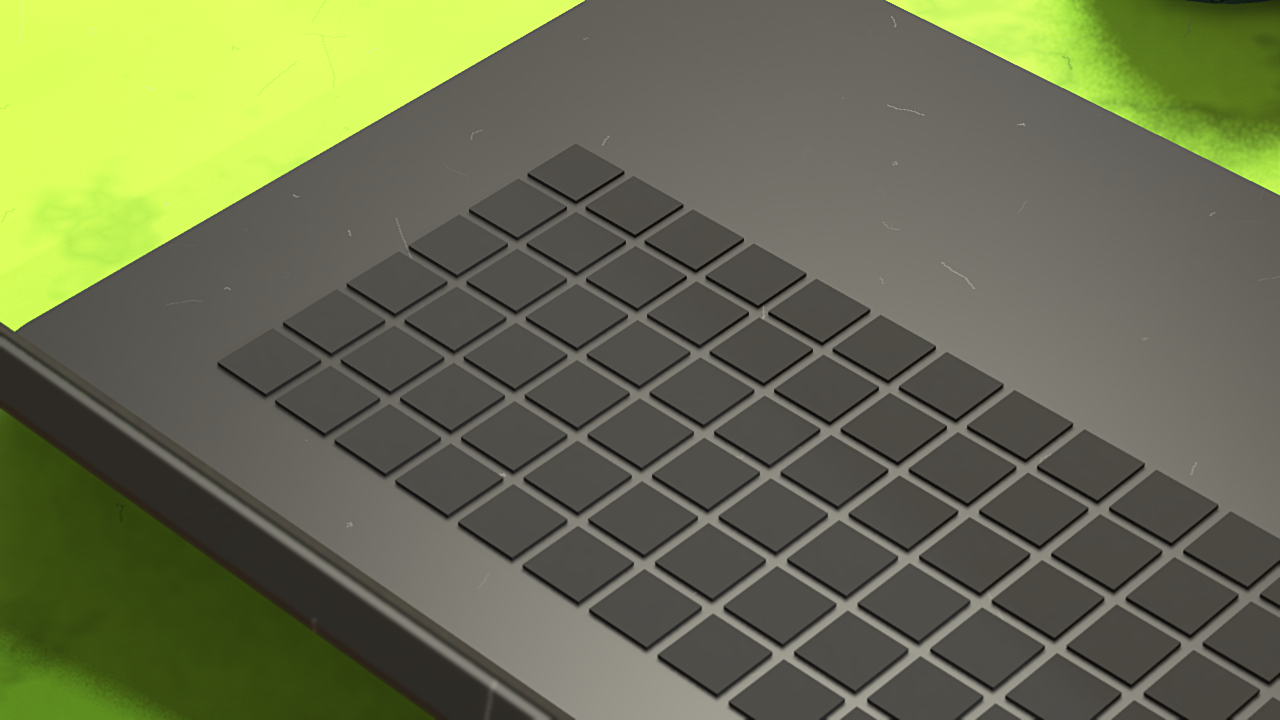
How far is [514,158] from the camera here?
0.80 m

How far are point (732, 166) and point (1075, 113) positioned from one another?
85 millimetres

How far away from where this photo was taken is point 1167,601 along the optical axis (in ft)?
2.22

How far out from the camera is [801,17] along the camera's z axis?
33.20 inches

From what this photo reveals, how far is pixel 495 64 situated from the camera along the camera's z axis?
0.83 metres

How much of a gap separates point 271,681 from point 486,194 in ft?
0.50

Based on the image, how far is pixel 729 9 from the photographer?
2.777 feet

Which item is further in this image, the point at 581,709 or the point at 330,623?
the point at 581,709

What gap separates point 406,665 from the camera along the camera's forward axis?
419 mm

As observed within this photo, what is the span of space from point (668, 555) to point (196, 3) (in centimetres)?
25.6

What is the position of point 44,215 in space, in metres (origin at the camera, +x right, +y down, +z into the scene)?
(-0.141, -0.034, 0.804)

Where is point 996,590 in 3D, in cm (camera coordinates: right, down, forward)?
(7.2, 4.6, 68.2)

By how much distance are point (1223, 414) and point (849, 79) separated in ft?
0.48

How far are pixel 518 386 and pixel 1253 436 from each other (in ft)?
0.52

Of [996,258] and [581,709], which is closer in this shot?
[581,709]

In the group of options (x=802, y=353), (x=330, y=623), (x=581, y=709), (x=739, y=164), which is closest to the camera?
(x=330, y=623)

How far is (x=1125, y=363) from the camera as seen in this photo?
0.74m

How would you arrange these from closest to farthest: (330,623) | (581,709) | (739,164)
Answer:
(330,623) < (581,709) < (739,164)

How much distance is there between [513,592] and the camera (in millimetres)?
684

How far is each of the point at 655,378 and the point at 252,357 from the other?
0.290ft

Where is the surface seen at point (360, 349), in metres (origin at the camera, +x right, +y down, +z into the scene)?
(-0.061, -0.002, 0.743)

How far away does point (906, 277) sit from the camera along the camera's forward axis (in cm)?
76.2

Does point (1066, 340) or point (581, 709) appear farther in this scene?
point (1066, 340)
